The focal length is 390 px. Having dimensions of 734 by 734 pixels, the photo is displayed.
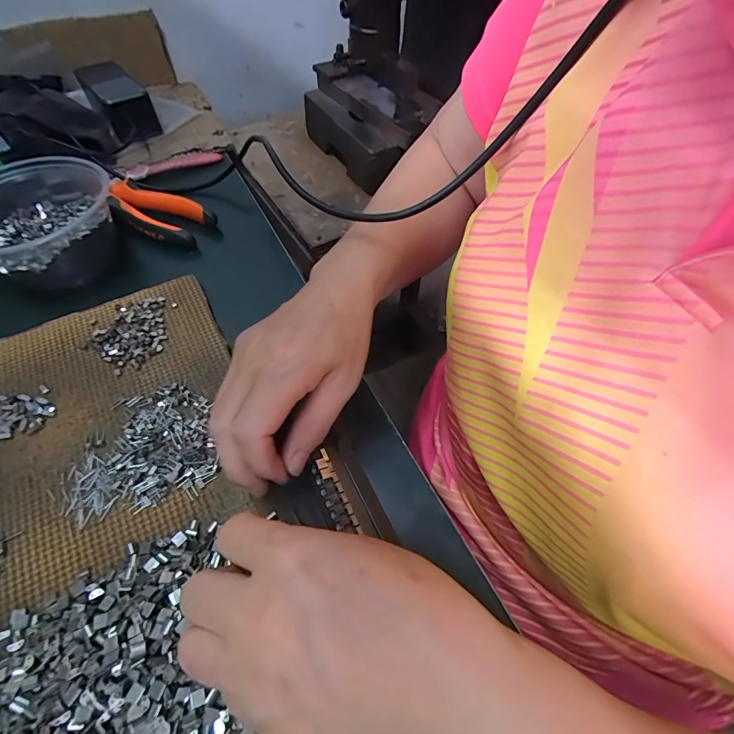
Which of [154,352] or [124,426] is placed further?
[154,352]

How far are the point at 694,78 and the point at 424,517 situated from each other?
23.2 centimetres

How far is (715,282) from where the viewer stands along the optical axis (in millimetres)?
127

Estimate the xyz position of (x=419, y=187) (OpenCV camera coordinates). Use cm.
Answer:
(4.2, -14.4, 31.2)

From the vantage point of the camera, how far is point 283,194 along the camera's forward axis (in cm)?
47.6

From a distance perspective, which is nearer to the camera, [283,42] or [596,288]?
[596,288]

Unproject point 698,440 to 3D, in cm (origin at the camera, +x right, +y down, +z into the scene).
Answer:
(11.2, 2.5, 13.1)

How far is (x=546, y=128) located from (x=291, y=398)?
17.7cm

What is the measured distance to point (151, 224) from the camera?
1.248 ft

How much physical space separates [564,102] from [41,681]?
1.166ft

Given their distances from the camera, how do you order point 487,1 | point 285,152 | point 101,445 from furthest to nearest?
point 285,152 → point 487,1 → point 101,445

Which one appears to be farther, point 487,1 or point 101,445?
point 487,1

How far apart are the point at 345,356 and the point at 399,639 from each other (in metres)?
0.14

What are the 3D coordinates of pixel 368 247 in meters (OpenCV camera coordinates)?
(0.001, -0.080, 0.263)

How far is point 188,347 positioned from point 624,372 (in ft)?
0.95

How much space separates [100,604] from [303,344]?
17.0 cm

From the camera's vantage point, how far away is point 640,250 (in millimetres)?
147

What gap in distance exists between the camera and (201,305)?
33.1 cm

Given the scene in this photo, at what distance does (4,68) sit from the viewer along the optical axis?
0.50m

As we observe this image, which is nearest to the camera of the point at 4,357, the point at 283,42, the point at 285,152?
the point at 4,357

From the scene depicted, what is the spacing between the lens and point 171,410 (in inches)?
10.85

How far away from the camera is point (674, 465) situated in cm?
13.5

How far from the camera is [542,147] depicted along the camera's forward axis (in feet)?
0.60
